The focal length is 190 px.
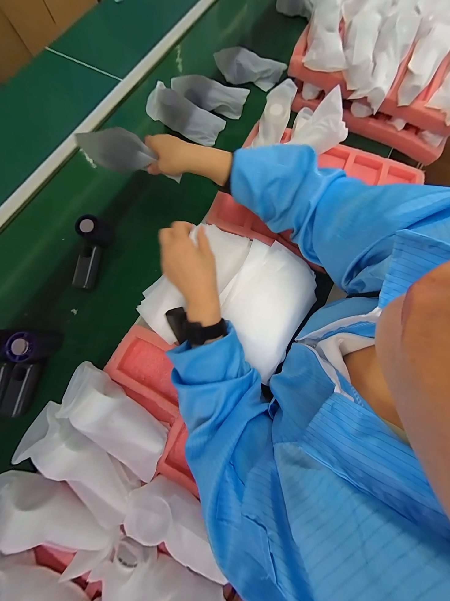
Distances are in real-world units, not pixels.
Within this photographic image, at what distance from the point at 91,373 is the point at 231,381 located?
0.740 ft

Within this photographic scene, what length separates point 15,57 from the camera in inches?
50.29

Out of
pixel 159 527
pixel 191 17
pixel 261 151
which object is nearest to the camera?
pixel 159 527

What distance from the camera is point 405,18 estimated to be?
407mm

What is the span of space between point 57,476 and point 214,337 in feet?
0.93

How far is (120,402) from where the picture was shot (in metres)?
0.31

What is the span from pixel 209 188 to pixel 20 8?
5.661 ft

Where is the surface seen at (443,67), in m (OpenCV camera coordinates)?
(0.493, -0.523, 0.434)

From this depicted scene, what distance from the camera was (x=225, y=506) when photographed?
0.738 feet

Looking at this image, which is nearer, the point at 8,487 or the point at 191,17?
the point at 8,487

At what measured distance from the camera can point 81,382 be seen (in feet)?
0.98

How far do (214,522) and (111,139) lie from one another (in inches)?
23.34

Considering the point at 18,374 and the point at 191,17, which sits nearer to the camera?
the point at 18,374

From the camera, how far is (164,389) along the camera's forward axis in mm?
356

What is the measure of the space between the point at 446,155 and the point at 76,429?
161.5 centimetres

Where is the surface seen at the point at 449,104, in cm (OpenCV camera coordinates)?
(49.3, -43.0, 42.3)

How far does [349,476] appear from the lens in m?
0.13

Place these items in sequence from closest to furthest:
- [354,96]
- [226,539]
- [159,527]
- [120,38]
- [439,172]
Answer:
[226,539], [159,527], [354,96], [120,38], [439,172]

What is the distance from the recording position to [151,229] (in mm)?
493

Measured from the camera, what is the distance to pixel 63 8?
4.167 ft

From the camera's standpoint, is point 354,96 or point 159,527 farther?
point 354,96

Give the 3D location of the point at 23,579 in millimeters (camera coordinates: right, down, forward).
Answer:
(-257, 354, 245)

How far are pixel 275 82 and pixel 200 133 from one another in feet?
0.97
